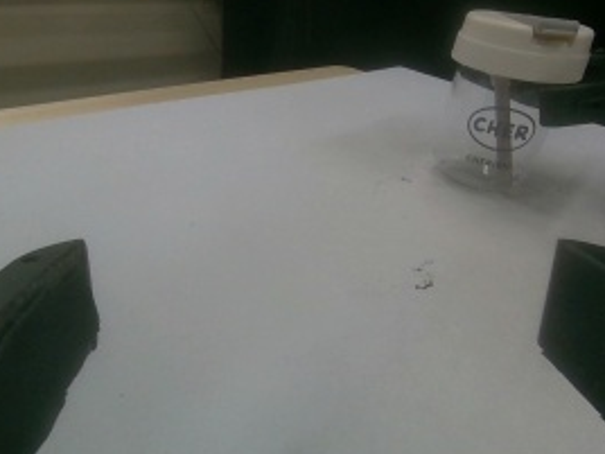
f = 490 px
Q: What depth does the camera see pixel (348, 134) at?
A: Its depth is about 17.1 inches.
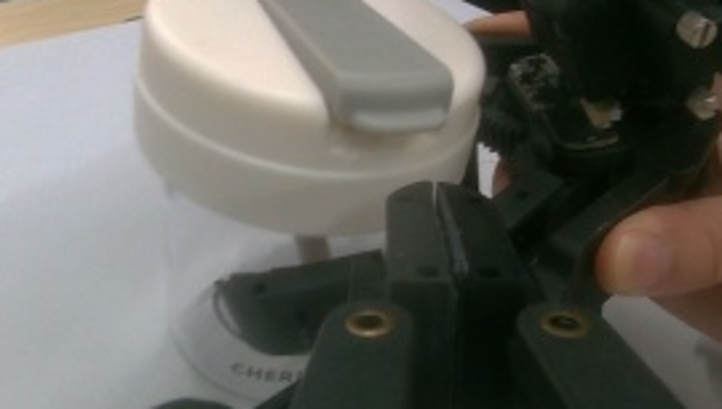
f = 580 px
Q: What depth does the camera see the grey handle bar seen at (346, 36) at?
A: Its depth is about 4.8 inches.
